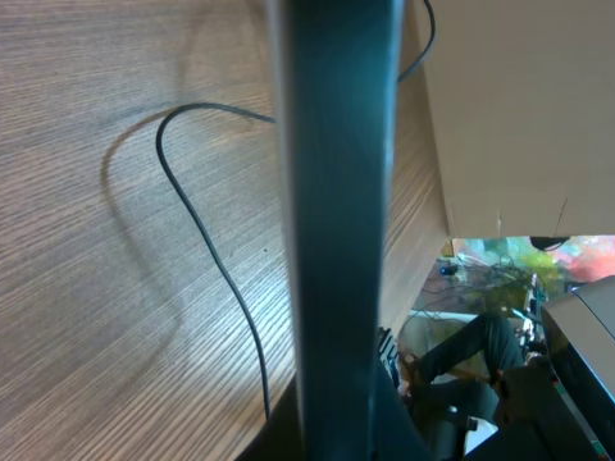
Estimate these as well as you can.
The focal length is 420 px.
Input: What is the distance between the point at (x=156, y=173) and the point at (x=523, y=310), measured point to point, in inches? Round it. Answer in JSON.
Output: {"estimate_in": 86}
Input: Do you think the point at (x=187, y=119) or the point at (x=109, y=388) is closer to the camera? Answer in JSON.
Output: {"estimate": "point at (x=109, y=388)"}
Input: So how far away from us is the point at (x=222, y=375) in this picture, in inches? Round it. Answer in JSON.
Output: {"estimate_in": 15}
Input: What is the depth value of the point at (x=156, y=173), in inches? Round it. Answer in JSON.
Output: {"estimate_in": 13}
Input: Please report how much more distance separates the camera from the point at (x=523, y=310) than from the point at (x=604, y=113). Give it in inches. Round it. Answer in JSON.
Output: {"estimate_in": 56}
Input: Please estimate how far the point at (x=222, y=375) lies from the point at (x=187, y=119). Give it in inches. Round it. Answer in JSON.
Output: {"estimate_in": 9}
